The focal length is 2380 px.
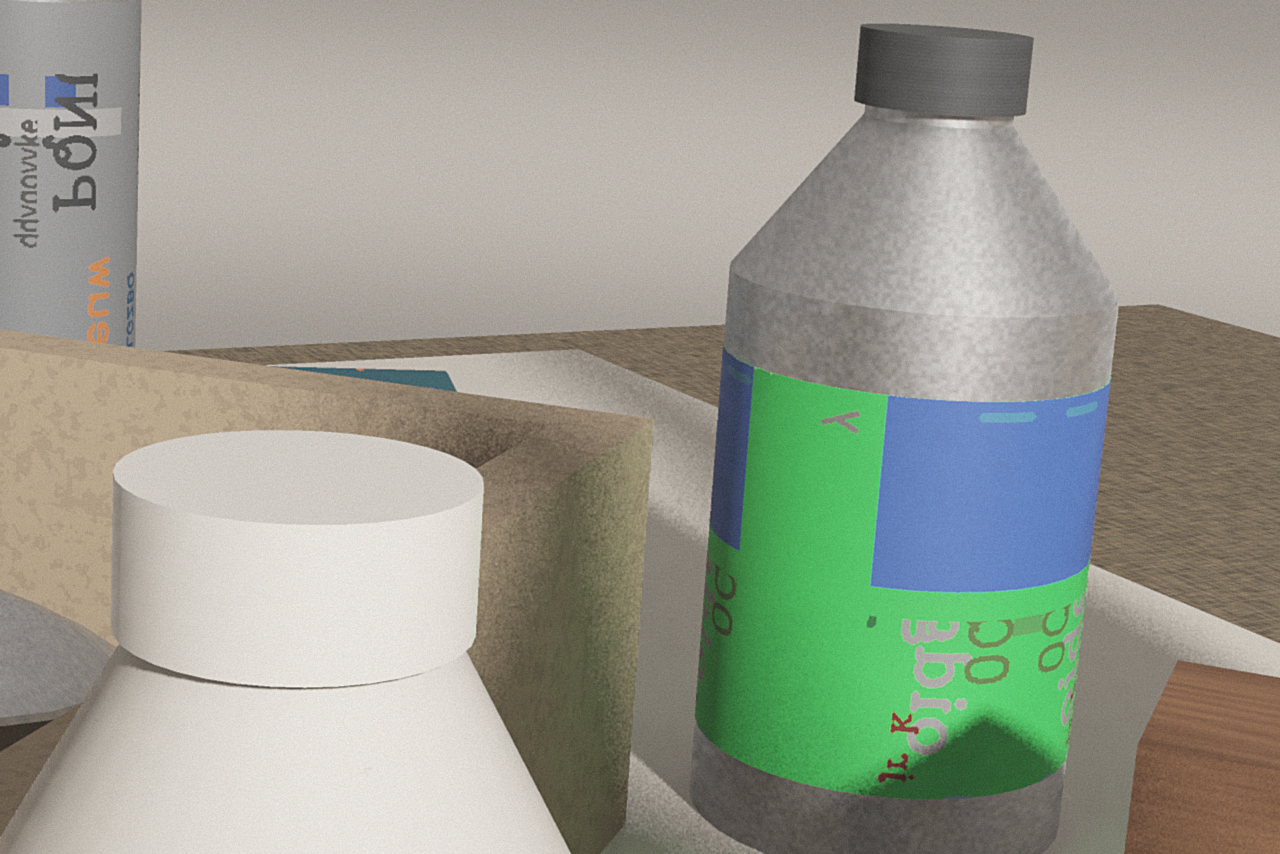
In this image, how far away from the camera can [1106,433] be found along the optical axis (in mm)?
4843

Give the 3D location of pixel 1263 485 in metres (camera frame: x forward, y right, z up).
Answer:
(4.499, 1.178, -0.111)

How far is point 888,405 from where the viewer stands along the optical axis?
0.394m

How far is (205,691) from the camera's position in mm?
186

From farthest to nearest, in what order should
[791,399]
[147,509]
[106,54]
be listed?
[106,54]
[791,399]
[147,509]

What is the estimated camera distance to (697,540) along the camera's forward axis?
61.2cm

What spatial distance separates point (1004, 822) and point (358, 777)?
0.251 metres

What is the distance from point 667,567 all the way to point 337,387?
18.3cm

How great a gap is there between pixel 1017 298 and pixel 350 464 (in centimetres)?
21.4

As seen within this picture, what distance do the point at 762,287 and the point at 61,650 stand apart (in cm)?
13.1

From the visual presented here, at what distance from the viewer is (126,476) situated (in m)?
0.191

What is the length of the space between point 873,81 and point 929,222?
2.8cm

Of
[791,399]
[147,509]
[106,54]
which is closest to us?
[147,509]

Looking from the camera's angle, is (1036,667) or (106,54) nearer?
(1036,667)

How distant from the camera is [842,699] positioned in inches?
16.00

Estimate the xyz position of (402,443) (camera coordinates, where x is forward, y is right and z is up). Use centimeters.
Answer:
(20.7, -2.1, -0.1)

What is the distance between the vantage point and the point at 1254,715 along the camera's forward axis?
13.10 inches

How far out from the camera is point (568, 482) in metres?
0.369

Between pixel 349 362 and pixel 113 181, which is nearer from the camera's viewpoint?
pixel 113 181

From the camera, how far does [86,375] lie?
1.401 feet

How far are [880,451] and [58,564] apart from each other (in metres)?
0.154

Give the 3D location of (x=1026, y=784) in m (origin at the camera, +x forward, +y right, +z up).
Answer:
(0.418, 0.068, -0.063)

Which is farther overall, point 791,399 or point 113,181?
point 113,181
